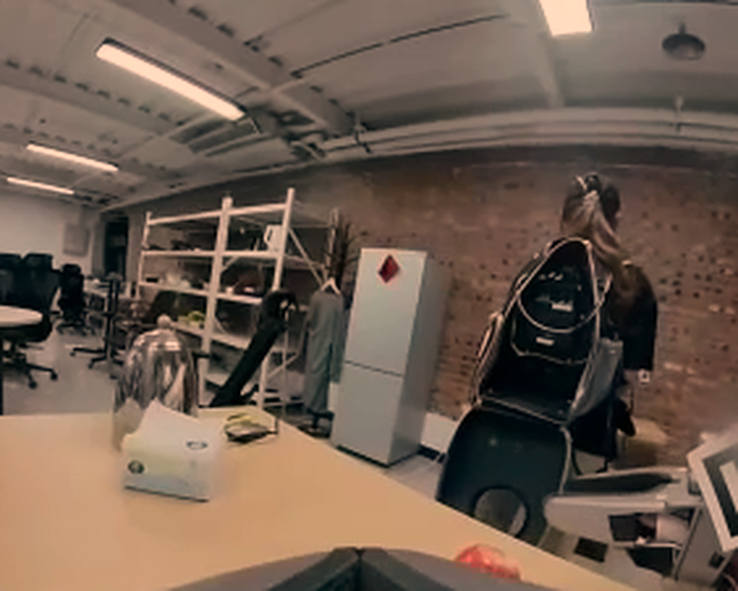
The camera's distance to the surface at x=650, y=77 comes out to 216 centimetres.
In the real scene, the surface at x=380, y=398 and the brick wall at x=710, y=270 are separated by 232 centimetres, point to point.
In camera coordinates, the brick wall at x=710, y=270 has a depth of 208 centimetres.
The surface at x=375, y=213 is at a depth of 361 centimetres.
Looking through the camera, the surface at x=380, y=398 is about 264 centimetres away.
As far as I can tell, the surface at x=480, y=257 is 300 centimetres from the camera.
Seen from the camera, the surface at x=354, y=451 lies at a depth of 272 centimetres.
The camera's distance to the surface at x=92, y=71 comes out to 296 centimetres.
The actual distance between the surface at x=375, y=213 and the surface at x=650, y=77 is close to 237 centimetres.
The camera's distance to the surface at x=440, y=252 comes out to 320 centimetres.
